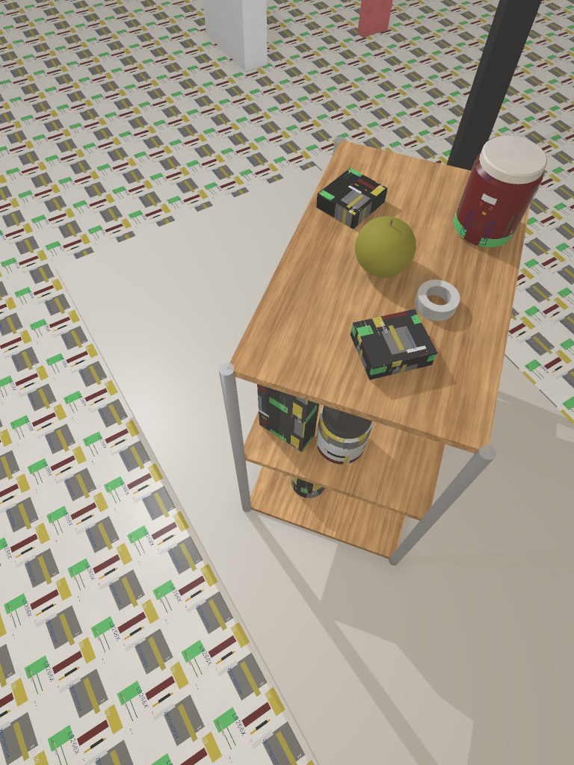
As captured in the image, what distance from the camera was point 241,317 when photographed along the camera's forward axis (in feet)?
4.424

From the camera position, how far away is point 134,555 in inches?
67.15

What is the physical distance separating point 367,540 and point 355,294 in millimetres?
563

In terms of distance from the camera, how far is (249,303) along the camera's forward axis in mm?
1372

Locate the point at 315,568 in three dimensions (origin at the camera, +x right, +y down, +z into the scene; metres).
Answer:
(0.057, 0.366, 1.031)

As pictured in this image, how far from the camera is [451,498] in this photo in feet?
2.264

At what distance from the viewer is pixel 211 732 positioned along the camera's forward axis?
4.801ft

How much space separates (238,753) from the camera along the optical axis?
1440 mm

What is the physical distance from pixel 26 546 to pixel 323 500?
115.3 centimetres

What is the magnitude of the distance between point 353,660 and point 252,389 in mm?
600

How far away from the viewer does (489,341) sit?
2.163ft

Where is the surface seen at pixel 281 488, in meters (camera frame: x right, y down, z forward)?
(-0.012, 0.222, 1.101)

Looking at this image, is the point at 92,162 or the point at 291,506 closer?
the point at 291,506

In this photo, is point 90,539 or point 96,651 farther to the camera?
point 90,539

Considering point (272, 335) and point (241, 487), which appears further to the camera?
point (241, 487)

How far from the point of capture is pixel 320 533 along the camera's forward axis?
1063 millimetres

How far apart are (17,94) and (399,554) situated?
334.1cm
